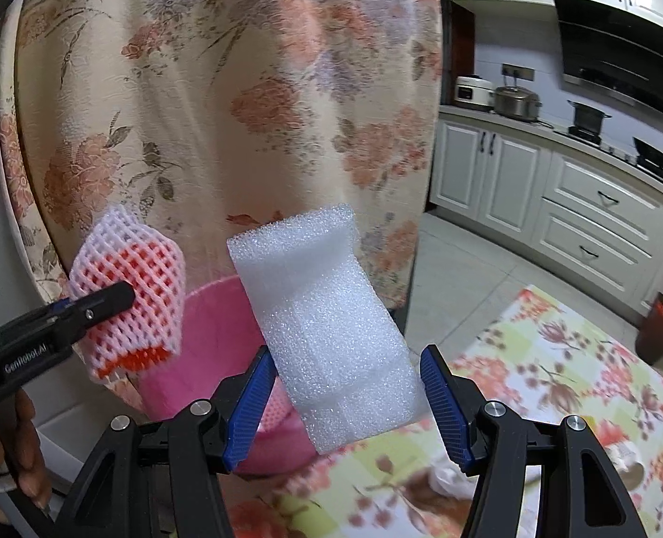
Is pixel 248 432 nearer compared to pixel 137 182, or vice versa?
pixel 248 432

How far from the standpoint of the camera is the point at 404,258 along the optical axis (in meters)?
0.617

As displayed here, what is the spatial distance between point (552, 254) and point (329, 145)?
1549 millimetres

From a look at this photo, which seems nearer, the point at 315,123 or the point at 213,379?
the point at 315,123

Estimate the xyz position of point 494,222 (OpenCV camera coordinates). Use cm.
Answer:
(98.7, -29.5, 155.5)

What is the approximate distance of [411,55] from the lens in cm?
37.6

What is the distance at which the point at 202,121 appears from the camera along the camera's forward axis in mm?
276

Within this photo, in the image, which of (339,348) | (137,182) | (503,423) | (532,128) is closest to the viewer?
(503,423)

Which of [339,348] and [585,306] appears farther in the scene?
[585,306]

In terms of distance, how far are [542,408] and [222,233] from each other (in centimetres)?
45.7

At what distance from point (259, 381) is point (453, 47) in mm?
2341

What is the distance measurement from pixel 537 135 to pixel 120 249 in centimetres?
167.8

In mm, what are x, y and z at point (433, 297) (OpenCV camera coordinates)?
(477, 134, 1299)

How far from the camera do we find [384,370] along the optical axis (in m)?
0.102

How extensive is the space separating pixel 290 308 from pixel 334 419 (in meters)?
0.046

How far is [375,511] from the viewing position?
0.632 ft

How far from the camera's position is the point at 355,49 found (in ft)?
1.048

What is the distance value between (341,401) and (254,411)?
0.105 ft

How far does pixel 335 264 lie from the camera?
0.375 feet

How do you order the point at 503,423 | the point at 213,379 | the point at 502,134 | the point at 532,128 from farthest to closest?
the point at 502,134 → the point at 532,128 → the point at 213,379 → the point at 503,423

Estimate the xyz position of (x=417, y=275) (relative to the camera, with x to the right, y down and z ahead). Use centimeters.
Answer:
(44.0, 3.1, 144.6)

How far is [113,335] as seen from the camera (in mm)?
136

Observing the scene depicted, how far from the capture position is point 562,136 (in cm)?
98.8
